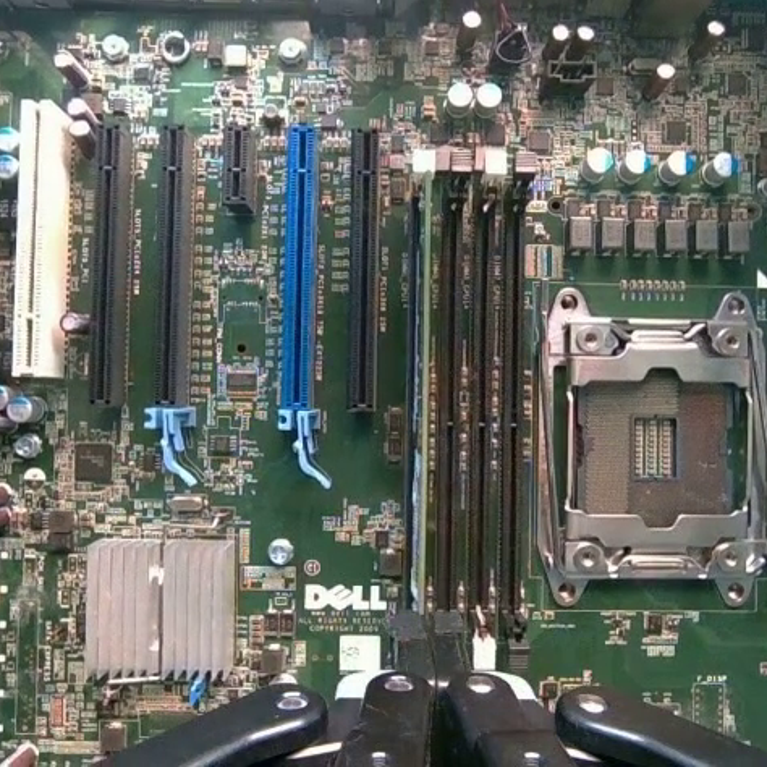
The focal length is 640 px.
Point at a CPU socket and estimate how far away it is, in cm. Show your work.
Position in the image: (659, 479)
Edge pixels: (657, 577), (660, 320)
Span in the image = √((660 − 657)² + (577 − 320)²) = 257 px
Real span ≈ 8.3 cm
Distance = focal length × real span / span in the image = 640 × 8.3 / 257 = 20.7 cm
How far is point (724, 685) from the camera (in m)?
0.209
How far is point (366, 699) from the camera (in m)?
0.092
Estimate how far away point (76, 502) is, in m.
0.206
